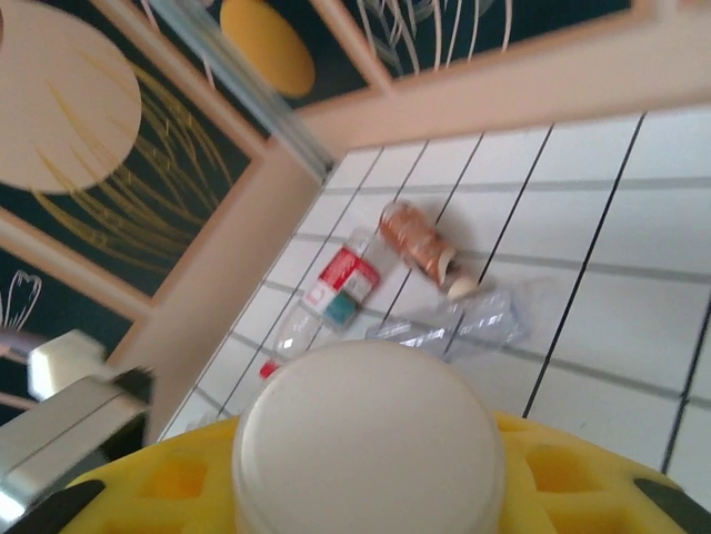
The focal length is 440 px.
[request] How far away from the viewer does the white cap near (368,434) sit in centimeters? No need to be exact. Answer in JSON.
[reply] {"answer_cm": 6}
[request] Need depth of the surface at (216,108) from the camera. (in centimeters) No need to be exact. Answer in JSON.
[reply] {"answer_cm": 76}
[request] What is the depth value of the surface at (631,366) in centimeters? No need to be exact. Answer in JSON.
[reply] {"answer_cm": 34}
